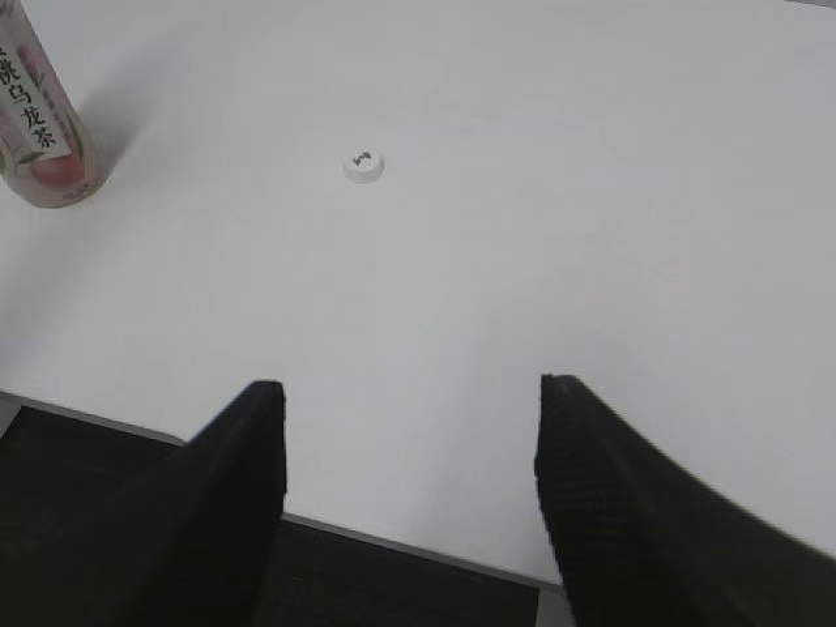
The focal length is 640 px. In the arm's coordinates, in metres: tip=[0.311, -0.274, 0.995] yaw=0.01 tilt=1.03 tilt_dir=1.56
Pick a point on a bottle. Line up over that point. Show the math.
Bottle: at (50, 163)
Going straight down, the gripper lands at: (387, 615)
Offset right in the picture ≈ -0.226 m
Offset up in the picture ≈ 0.268 m
Picture right, in the arm's axes = (cos(yaw), sin(yaw)) = (cos(0.01), sin(0.01)) = (1.000, 0.010)
Picture up, in the arm's axes = (-sin(yaw), cos(yaw)) = (-0.010, 1.000)
Move = offset right × picture right + offset up × picture up = -0.226 × (1.000, 0.010) + 0.268 × (-0.010, 1.000) = (-0.229, 0.266) m
New position = tip + move = (0.311, -0.274) + (-0.229, 0.266) = (0.082, -0.008) m
Distance to move = √((-0.229)² + 0.266²) = 0.351 m
Lined up to begin with (within 0.02 m)? 0.351 ≥ 0.02, so no
